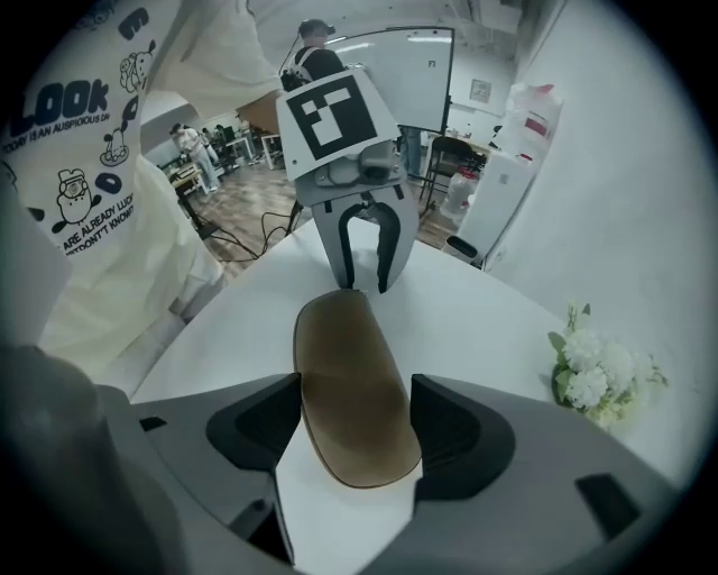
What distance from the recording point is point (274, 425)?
6.0cm

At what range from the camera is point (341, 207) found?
150 mm

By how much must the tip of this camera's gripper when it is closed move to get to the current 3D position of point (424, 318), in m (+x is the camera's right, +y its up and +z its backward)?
(0.087, 0.020, -0.085)

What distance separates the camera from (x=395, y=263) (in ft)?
0.569

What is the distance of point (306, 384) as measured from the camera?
95mm

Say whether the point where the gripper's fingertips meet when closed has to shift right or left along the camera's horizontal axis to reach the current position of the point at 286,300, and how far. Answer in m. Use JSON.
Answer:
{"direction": "left", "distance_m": 0.081}

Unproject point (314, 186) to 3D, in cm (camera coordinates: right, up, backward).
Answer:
(-3.8, 9.4, -13.9)

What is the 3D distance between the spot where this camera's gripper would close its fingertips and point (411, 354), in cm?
9.0

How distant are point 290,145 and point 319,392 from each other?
0.555ft

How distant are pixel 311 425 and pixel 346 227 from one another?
6.56 inches

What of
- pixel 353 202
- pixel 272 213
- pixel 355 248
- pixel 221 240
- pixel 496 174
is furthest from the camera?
pixel 272 213

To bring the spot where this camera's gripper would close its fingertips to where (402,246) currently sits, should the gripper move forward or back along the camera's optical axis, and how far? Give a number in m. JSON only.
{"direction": "forward", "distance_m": 0.060}

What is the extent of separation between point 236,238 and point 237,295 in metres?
1.735

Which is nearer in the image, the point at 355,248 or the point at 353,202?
the point at 353,202

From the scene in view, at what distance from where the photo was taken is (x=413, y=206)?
0.152 m

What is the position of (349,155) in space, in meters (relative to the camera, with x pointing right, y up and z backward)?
(-0.006, 0.107, -0.115)

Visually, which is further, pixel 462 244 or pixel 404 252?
pixel 462 244

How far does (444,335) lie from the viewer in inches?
7.04

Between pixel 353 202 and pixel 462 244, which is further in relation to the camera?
pixel 462 244

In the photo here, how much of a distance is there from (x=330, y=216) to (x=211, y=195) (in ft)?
11.937

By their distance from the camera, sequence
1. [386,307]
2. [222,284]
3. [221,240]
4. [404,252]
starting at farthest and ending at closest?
[221,240] → [222,284] → [386,307] → [404,252]

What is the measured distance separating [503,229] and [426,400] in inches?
55.57

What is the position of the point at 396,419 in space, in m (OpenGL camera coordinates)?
(0.022, -0.073, -0.081)

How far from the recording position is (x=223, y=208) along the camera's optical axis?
1882mm

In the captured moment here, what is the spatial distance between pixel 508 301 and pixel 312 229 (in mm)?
335

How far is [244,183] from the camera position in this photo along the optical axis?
91.43 inches

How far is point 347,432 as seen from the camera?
0.254ft
